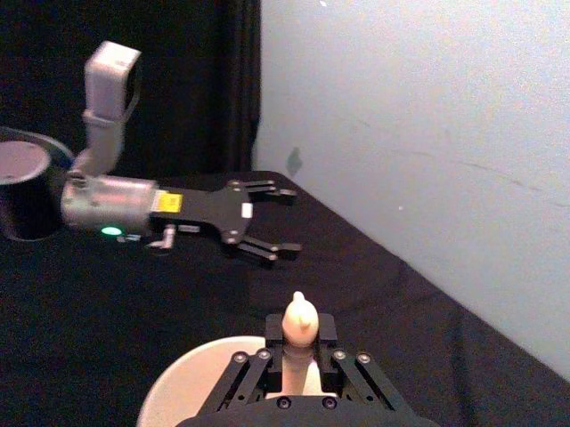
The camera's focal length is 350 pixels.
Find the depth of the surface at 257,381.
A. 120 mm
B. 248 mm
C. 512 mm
A
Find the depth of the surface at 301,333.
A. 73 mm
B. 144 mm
B
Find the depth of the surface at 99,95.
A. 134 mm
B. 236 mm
B
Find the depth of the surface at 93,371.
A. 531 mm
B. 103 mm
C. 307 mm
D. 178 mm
C
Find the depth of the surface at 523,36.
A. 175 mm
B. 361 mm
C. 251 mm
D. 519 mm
B
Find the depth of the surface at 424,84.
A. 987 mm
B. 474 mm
B
